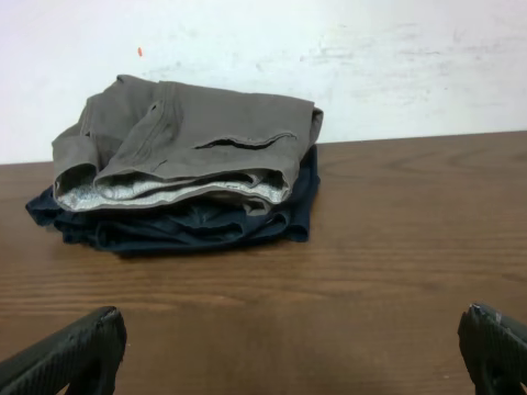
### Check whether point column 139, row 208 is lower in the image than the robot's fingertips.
no

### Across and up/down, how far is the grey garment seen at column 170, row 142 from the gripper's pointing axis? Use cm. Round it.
15 to the left / 5 down

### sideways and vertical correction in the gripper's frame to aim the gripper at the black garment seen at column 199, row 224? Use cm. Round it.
9 to the left / 10 down

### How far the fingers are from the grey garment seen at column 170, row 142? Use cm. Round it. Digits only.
37

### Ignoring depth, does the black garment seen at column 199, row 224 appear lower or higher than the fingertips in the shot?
higher

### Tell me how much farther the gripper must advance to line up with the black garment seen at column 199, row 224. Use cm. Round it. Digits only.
23

